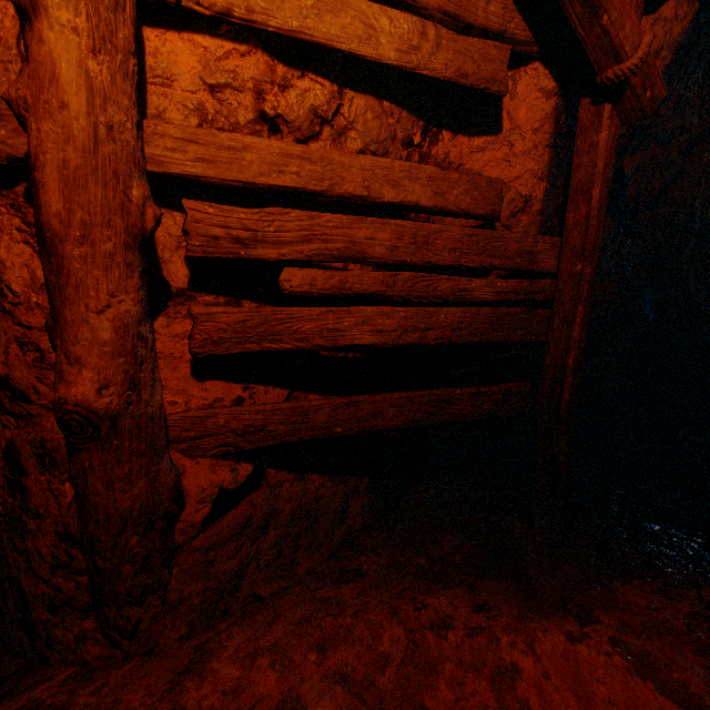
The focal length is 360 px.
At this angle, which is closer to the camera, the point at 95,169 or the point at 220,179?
the point at 95,169

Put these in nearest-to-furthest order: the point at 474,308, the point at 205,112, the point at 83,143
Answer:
the point at 83,143
the point at 205,112
the point at 474,308

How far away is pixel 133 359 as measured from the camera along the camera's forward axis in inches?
55.4

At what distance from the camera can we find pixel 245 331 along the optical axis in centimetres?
183

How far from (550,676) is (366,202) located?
237 centimetres

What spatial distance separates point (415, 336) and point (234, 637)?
1.80 m

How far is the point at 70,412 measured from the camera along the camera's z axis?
126 centimetres

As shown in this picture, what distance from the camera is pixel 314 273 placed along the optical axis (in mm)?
1914

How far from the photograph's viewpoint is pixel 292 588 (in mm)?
1989

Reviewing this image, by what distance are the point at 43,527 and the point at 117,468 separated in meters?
0.57

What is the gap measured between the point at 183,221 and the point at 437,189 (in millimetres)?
1398

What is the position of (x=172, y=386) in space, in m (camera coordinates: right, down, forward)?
(-0.95, 0.17, 1.85)

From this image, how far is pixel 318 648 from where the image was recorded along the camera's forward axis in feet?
5.34

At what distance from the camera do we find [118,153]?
50.6 inches

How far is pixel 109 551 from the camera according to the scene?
1.44m

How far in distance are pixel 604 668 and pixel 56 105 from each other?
9.73ft

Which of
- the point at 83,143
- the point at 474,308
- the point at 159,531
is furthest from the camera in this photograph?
the point at 474,308

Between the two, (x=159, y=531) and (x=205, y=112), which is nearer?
(x=159, y=531)

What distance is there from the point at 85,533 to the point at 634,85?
347 cm

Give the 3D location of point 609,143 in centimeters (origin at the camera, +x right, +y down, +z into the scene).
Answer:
(151, -125, 211)

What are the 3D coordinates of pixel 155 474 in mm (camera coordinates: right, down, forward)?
(-870, 521, 1552)

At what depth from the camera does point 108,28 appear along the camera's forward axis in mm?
1222

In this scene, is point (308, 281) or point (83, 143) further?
point (308, 281)
